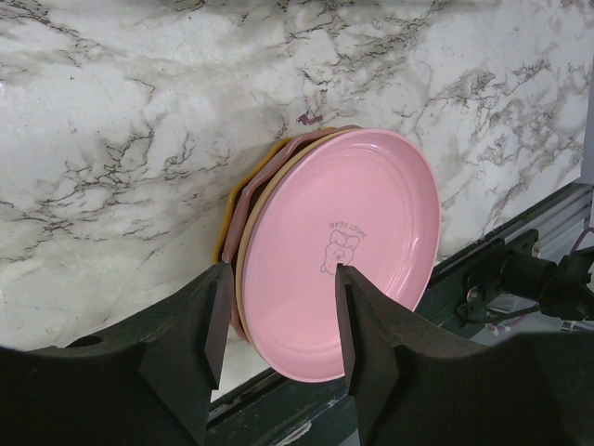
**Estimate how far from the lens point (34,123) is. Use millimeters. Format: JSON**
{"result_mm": 202}

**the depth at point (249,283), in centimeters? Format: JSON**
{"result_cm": 22.6}

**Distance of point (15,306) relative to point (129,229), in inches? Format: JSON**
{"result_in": 3.0}

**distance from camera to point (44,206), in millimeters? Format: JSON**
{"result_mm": 212}

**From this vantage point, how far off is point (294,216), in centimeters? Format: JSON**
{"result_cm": 25.4}

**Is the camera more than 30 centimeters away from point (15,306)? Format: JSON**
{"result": false}

